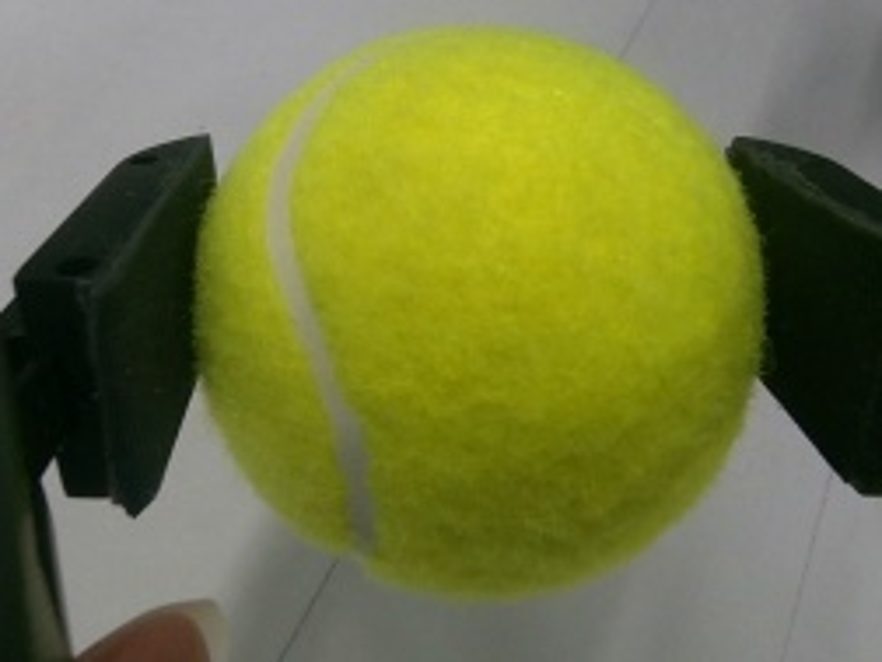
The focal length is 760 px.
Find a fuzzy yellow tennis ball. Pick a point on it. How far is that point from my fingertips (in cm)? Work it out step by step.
Where the fingertips would meet: at (453, 223), depth ≈ 10.8 cm
Fuzzy yellow tennis ball: at (477, 246), depth ≈ 7.8 cm
Forward = object depth - fingertip depth = 7.8 - 10.8 = -3.0 cm
Right of the fingertips ≈ 0.1 cm
Down from the fingertips ≈ 0.4 cm
Straight-line distance = sqrt(forward^2 + right^2 + down^2) = sqrt((-3.0)^2 + 0.1^2 + 0.4^2) = 3.0 cm
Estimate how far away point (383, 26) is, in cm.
22.5
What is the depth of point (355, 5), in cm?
22.7
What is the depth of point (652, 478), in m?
0.08
